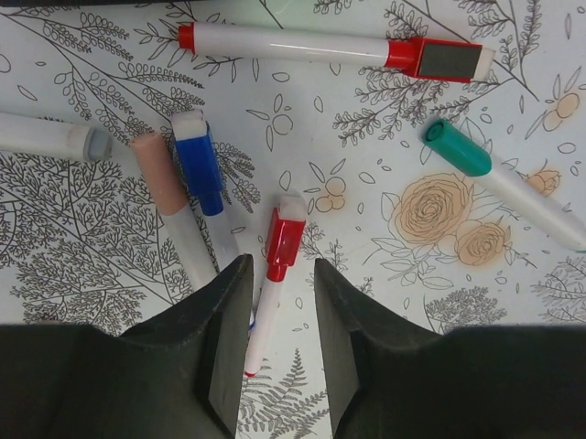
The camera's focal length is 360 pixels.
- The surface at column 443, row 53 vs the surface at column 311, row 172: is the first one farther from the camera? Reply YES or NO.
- NO
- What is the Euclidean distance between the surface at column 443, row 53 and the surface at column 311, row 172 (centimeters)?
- Roughly 6.5 cm
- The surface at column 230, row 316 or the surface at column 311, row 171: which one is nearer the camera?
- The surface at column 230, row 316
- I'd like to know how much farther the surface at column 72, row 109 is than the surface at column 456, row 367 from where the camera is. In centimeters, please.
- Roughly 9.5 cm
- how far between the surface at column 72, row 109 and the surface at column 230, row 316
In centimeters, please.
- Roughly 9.7 cm
